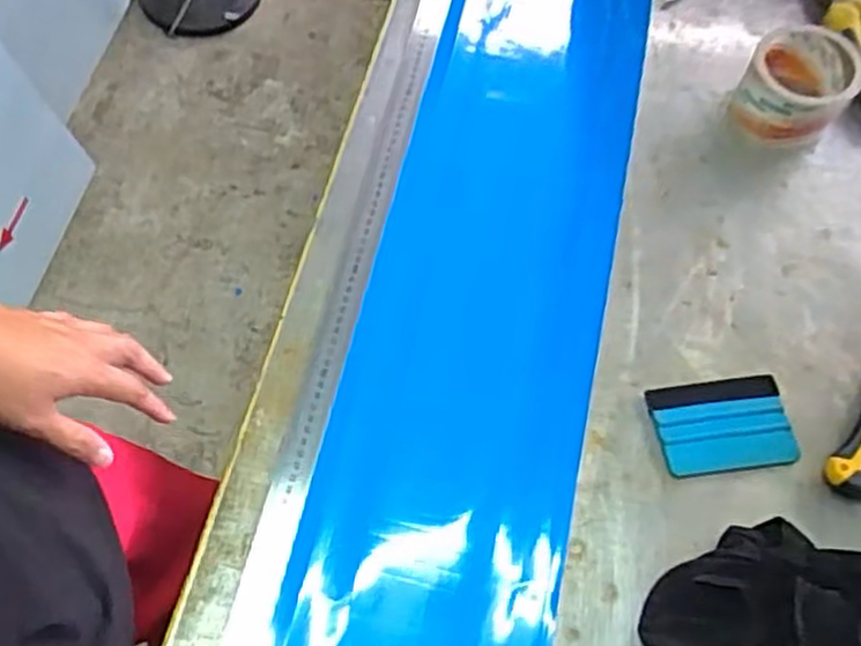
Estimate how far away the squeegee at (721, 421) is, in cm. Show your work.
Opposite edges: (655, 437), (788, 418)
Physical span ≈ 10.0 cm
Span in pixels = √((788 − 655)² + (437 − 418)²) = 134 px
Focal length ≈ 850 px
Depth = focal length × physical span ÷ span in pixels = 850 × 10.0 ÷ 134 = 63.4 cm
